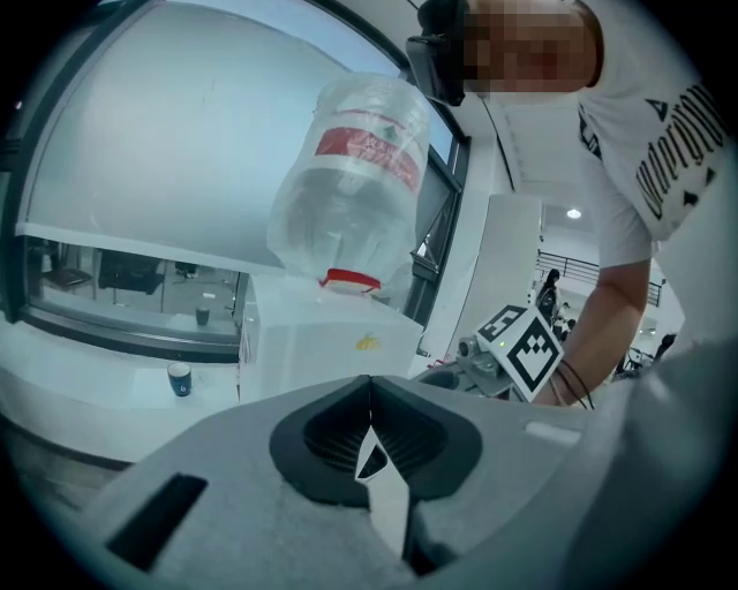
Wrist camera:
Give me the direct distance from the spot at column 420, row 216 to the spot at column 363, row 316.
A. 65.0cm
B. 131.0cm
B
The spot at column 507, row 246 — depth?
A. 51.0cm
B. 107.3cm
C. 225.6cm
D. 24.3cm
B
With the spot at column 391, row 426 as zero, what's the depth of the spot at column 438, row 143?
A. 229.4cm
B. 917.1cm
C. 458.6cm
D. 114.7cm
D
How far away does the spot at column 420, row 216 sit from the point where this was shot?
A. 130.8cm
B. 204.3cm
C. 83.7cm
A
